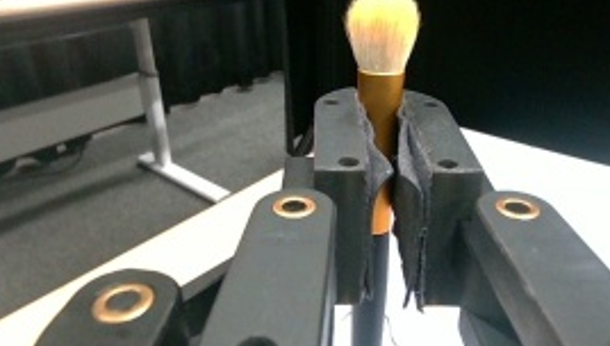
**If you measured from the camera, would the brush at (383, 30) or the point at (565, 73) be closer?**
The brush at (383, 30) is closer.

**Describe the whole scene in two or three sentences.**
A dark gripper with padded jaws holds a soft-bristled brush upright over a white surface. Behind it are a grey carpeted floor and the pale leg of a table. The background on the right is very dark.

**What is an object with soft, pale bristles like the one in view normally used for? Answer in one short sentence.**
It is normally used for applying makeup or powder.

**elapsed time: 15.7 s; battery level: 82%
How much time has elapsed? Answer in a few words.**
15.7 s

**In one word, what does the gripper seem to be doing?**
Holding

